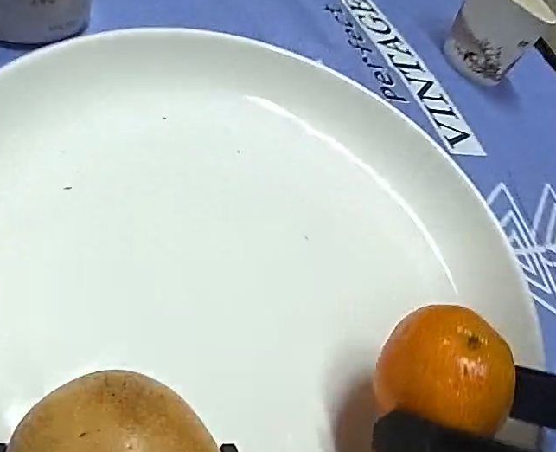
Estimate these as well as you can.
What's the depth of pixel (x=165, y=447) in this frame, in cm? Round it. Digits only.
9

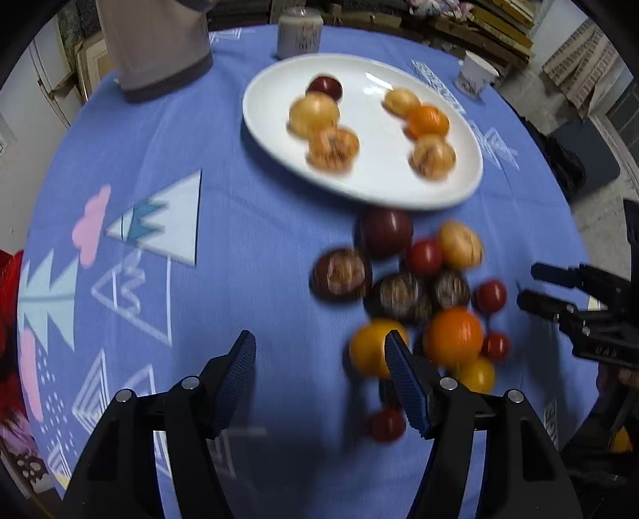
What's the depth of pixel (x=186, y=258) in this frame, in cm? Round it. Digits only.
17

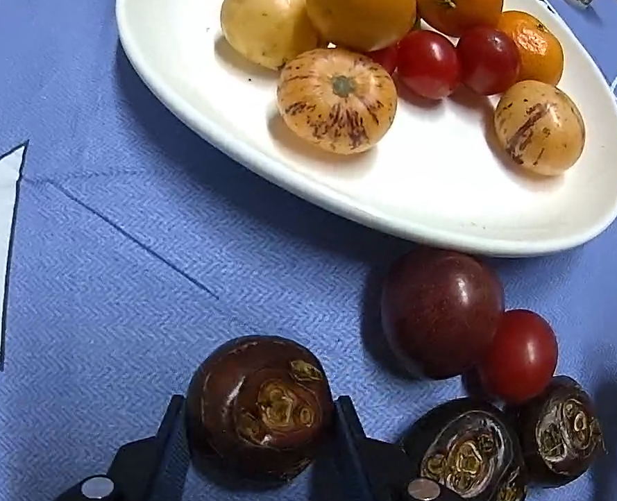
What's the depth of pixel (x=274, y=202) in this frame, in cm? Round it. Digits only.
15

